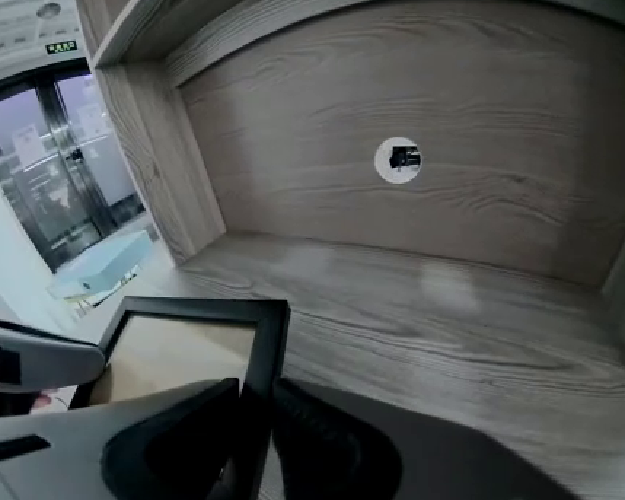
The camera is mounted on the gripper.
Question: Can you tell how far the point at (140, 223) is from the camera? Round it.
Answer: 2.48 meters

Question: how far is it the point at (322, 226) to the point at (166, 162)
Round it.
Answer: 0.26 meters

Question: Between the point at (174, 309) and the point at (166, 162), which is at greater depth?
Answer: The point at (166, 162)

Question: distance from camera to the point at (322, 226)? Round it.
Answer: 0.33 meters

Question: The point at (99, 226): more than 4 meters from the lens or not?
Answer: No

